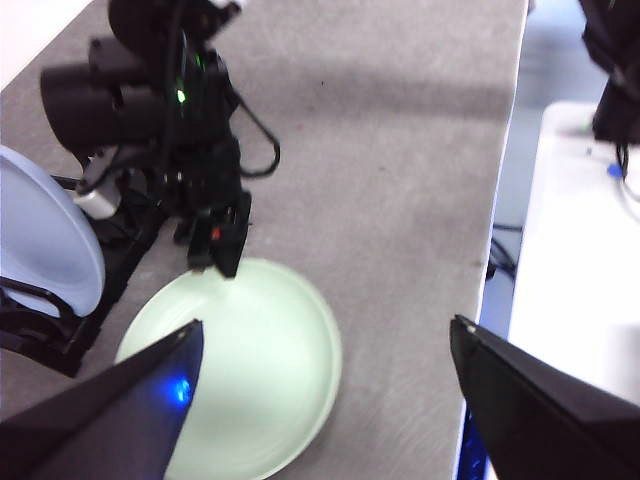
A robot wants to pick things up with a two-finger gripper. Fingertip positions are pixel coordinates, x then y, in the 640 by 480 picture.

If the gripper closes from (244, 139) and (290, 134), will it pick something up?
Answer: Yes

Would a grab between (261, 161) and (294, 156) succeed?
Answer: Yes

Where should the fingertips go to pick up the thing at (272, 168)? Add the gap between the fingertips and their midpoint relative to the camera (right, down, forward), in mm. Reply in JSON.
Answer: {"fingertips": [[262, 150], [288, 141]], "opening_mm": 35, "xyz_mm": [-65, -119, 571]}

